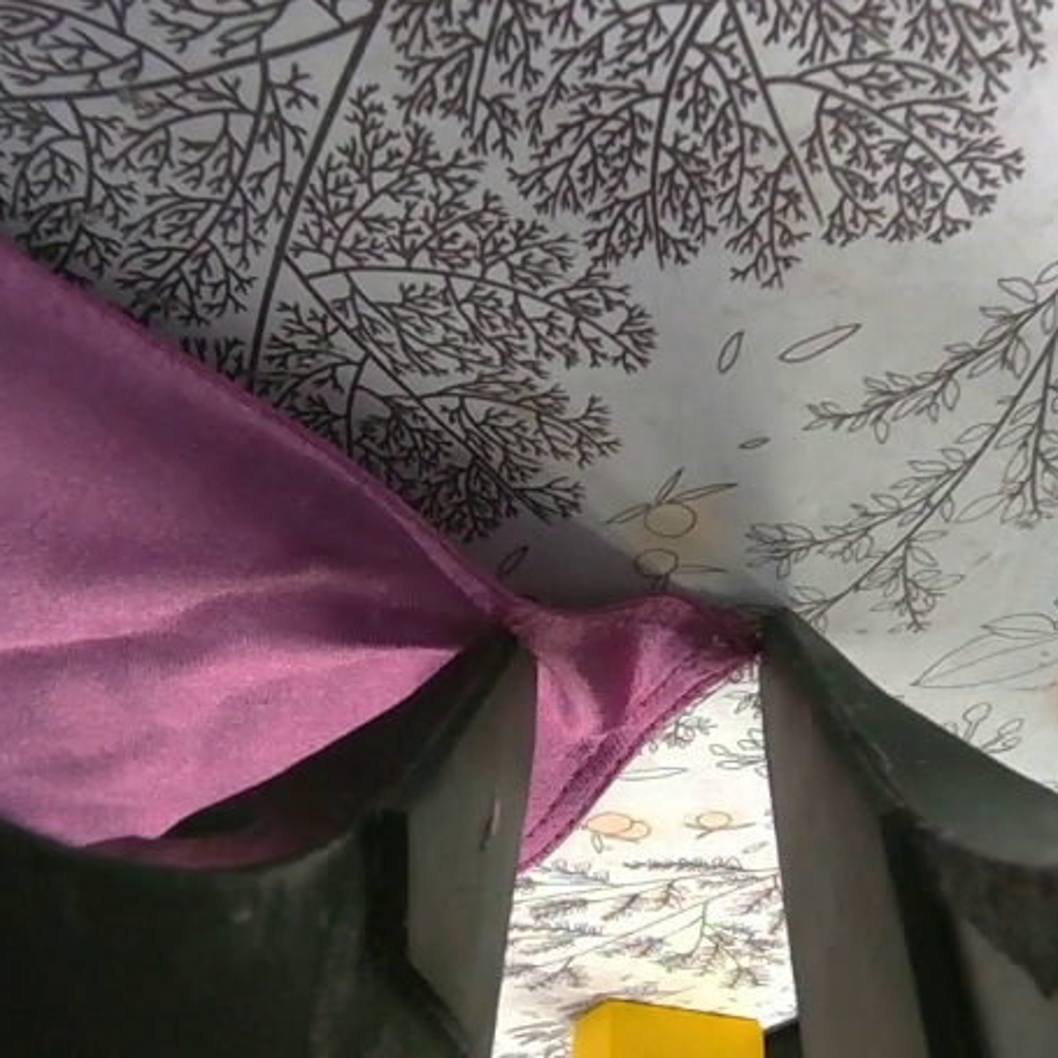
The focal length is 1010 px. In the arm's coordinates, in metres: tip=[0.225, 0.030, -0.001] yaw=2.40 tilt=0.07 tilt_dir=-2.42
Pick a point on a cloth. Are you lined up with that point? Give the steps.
Cloth: at (45, 594)
Where the gripper would land: (648, 635)
Error right in the image ≈ -0.079 m
Error up in the image ≈ 0.020 m
Image right, in the arm's axes = (cos(yaw), sin(yaw)) = (cos(2.40), sin(2.40)) = (-0.737, 0.675)
Image up, in the arm's axes = (-sin(yaw), cos(yaw)) = (-0.675, -0.737)
Move = error right × image right + error up × image up = -0.079 × (-0.737, 0.675) + 0.020 × (-0.675, -0.737) = (0.045, -0.068) m
Target = tip + move = (0.225, 0.030) + (0.045, -0.068) = (0.270, -0.038) m
Length of the move = √(0.045² + (-0.068)²) = 0.082 m
Lined up (within 0.02 m)? 0.082 ≥ 0.02, so no
